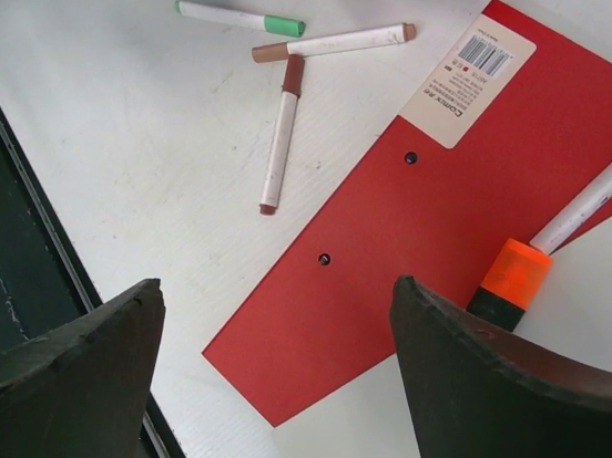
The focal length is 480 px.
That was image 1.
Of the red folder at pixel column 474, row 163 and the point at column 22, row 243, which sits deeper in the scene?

point at column 22, row 243

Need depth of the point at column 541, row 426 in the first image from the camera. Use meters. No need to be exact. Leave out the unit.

0.07

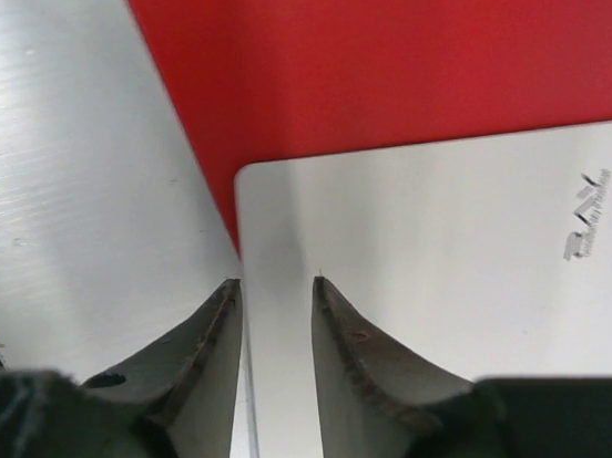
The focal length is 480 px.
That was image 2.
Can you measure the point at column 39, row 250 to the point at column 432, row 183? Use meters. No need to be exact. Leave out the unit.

0.15

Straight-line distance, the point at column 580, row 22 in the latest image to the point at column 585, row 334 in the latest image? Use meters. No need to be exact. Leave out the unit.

0.17

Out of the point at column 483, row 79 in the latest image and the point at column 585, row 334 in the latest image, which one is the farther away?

point at column 585, row 334 in the latest image

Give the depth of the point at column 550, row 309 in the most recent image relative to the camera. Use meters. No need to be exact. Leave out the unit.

0.25

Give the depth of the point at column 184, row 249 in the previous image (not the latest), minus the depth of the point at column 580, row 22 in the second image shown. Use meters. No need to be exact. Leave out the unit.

0.20

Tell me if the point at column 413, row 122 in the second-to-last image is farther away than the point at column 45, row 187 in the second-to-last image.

No

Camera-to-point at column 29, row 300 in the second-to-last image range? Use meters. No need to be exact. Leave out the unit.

0.43

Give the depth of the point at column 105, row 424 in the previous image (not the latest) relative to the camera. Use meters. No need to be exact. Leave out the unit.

0.10

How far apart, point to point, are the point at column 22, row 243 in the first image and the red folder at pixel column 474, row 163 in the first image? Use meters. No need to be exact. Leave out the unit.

0.40

